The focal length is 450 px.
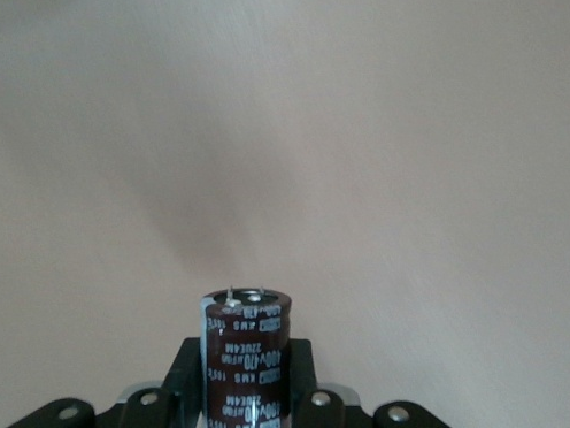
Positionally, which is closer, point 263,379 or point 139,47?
point 263,379

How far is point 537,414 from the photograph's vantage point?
0.250m

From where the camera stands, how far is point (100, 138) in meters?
0.238

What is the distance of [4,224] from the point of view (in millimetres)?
242

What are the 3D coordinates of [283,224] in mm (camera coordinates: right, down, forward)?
(-1, 6, 241)

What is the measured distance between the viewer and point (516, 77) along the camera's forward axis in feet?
0.765

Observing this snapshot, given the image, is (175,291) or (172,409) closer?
(172,409)

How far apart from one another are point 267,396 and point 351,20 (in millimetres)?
188

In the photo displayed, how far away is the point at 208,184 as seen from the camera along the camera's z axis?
24.0 centimetres

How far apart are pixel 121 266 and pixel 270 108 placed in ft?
0.390

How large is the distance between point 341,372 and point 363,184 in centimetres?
10.5

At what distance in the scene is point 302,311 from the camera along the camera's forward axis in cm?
24.6

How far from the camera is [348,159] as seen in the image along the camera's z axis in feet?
0.780

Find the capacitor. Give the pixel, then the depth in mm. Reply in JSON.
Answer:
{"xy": [244, 374], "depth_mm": 130}

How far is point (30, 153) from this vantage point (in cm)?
23.9

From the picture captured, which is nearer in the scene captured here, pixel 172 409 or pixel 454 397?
pixel 172 409

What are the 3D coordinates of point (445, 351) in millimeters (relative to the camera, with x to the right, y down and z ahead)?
(88, 76, 247)

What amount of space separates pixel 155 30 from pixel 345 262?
16.0 cm
